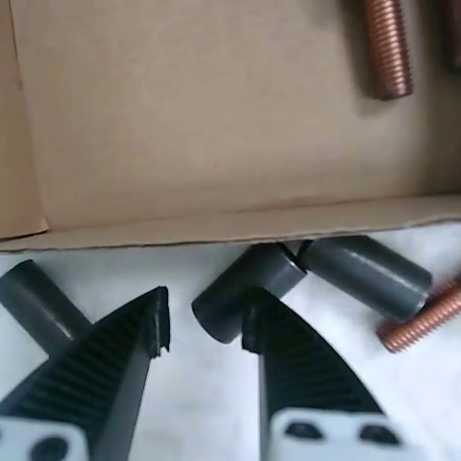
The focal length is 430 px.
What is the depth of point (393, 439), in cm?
7.4
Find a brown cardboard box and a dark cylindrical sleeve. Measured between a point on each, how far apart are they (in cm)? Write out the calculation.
Brown cardboard box: at (168, 226), depth ≈ 13.2 cm
Dark cylindrical sleeve: at (250, 282), depth ≈ 13.5 cm
Gap in the image plane ≈ 3.1 cm
Depth gap = 13.5 - 13.2 = 0.3 cm
Straight-line distance = √(gap in the image plane² + depth gap²) = √(3.1² + 0.3²) = 3.1 cm
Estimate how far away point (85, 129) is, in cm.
14.9
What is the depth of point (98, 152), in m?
0.149
